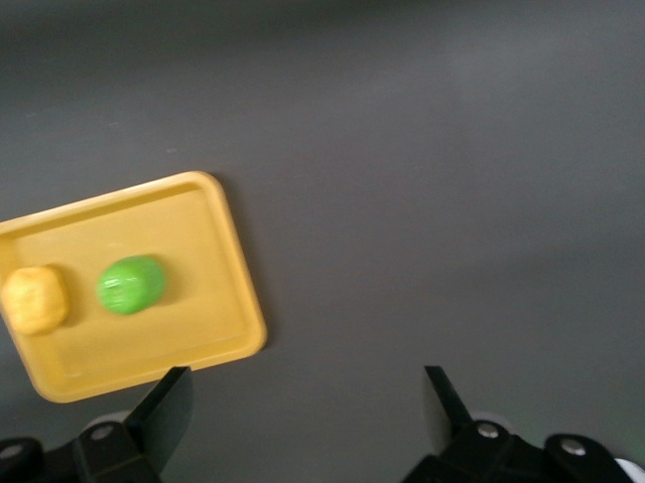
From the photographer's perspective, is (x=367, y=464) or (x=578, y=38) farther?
(x=367, y=464)

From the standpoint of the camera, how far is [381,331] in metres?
0.572

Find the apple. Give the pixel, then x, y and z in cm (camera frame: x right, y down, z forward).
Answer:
[132,286], at (-24.1, 5.4, 48.7)

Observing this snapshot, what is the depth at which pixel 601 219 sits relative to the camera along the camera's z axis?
0.556 metres

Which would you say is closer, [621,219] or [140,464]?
[140,464]

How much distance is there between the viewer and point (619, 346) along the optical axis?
23.26 inches

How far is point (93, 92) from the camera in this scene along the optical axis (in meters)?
0.502

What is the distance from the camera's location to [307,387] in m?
0.583

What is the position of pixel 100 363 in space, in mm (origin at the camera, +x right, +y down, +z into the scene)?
(-329, 177, 566)

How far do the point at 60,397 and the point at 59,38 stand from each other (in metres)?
0.485

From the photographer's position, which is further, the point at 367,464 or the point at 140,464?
the point at 367,464

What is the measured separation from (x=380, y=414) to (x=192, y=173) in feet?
1.458

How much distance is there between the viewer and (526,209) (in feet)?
1.802

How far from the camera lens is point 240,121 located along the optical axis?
515 millimetres

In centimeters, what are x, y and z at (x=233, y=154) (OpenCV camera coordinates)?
(-12.3, -11.9, 52.2)

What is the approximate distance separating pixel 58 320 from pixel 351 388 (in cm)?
42.4

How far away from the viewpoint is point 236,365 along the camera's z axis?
1.881 feet

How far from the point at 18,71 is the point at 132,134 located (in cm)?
15.8
